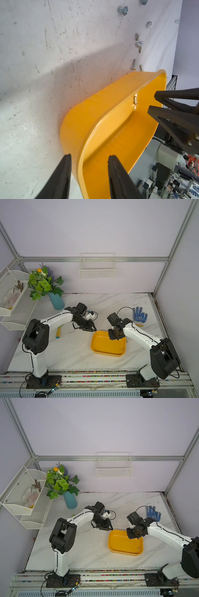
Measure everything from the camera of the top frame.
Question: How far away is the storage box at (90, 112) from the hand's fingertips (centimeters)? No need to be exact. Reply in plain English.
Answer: From the fingertips, the distance to the storage box at (90, 112) comes to 5 centimeters.

